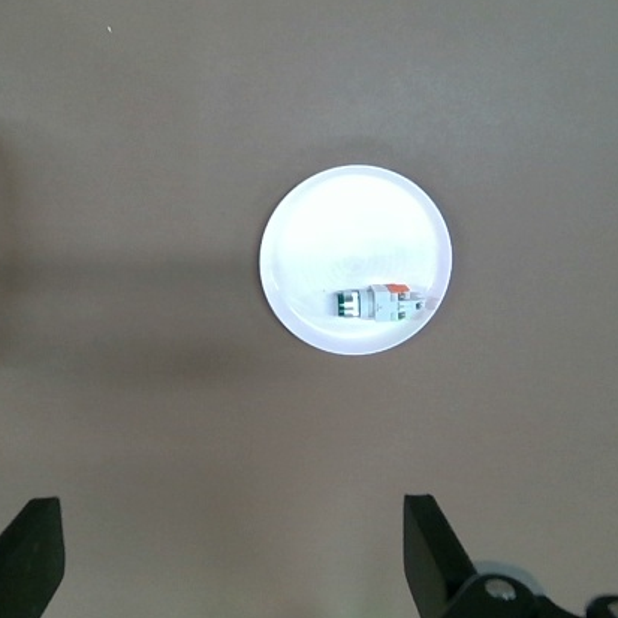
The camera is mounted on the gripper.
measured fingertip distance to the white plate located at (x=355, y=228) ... 43.3 cm.
